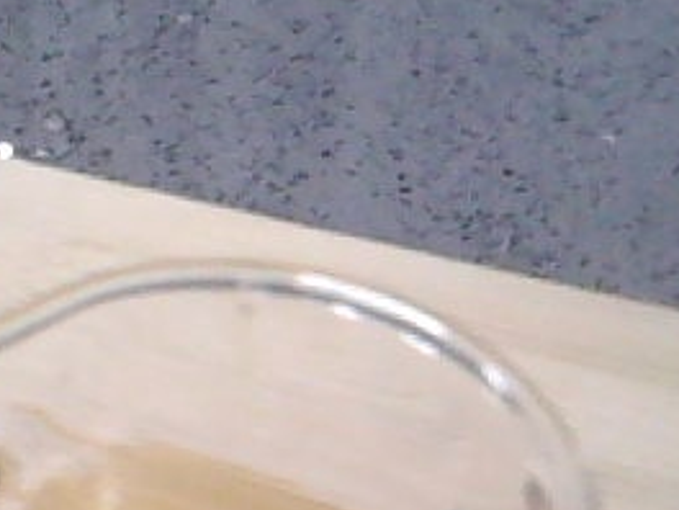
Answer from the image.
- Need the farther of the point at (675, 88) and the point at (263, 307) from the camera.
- The point at (675, 88) is further away.
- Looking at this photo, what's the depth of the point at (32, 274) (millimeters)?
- About 188 millimetres from the camera.
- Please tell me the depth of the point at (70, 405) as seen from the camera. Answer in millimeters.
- Estimated at 104 millimetres.
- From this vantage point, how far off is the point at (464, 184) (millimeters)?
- Somewhere near 241 millimetres.
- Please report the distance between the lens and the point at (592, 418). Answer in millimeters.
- Its depth is about 172 millimetres.
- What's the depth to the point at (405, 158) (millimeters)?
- The depth is 247 millimetres.
